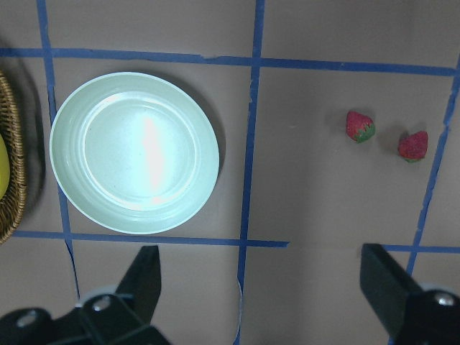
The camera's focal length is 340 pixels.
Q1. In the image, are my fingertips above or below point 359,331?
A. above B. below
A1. A. above

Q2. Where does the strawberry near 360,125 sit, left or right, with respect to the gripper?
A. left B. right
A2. B. right

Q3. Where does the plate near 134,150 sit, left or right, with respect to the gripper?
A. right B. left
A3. B. left

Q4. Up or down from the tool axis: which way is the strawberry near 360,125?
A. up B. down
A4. A. up

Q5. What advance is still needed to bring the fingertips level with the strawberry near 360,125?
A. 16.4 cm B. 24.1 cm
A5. B. 24.1 cm

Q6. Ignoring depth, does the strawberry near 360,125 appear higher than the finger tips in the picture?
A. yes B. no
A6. A. yes

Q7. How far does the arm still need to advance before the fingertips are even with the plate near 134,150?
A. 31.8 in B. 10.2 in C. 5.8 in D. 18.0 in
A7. B. 10.2 in

